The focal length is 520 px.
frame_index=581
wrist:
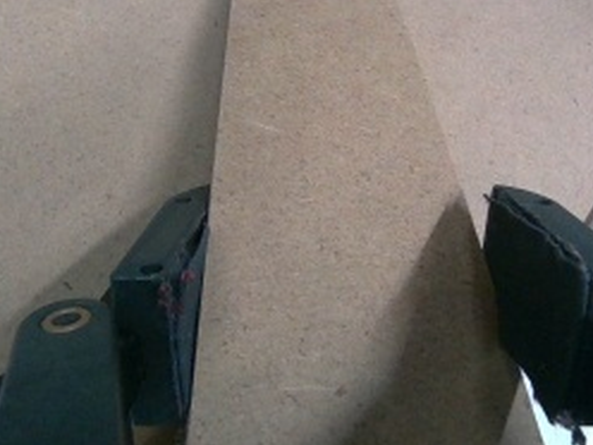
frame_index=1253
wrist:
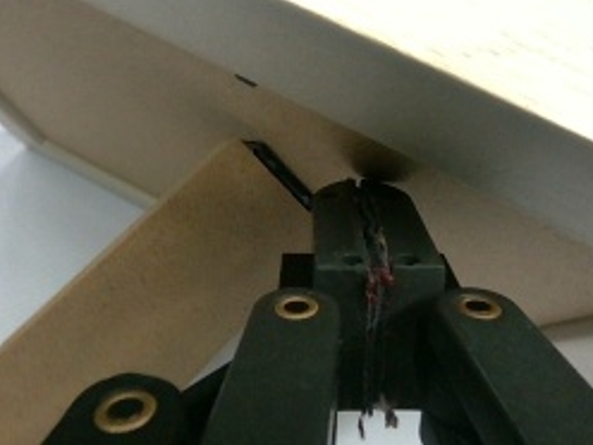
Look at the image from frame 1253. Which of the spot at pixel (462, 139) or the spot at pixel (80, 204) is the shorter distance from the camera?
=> The spot at pixel (462, 139)
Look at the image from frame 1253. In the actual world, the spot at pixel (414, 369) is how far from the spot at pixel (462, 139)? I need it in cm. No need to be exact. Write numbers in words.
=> Four centimetres
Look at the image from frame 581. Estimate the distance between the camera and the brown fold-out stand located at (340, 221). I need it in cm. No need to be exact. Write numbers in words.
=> Nine centimetres
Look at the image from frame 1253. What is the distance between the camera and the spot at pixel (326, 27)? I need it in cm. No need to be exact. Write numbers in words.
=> Six centimetres
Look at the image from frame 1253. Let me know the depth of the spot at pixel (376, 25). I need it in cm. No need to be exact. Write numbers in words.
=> Six centimetres
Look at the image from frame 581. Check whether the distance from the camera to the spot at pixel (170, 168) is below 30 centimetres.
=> Yes
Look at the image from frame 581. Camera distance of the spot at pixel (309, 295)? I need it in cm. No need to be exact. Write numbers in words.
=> Eight centimetres
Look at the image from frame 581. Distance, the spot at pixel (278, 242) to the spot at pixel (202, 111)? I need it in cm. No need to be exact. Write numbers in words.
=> Six centimetres
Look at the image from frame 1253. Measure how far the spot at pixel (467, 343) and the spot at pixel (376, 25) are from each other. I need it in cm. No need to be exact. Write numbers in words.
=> Four centimetres
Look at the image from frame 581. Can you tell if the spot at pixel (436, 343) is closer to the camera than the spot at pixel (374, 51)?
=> Yes
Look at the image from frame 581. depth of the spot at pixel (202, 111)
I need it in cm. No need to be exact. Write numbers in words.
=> Thirteen centimetres
